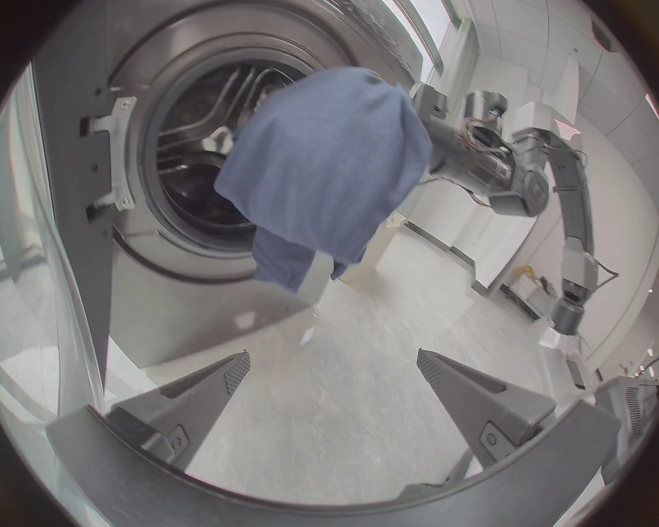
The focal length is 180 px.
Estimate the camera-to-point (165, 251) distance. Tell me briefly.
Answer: About 20.5cm.
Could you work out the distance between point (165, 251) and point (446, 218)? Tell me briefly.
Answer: Approximately 263.5cm.
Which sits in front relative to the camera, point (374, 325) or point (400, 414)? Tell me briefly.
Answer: Pretty sure it's point (400, 414).
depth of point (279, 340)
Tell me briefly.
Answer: Somewhere near 50.8cm.
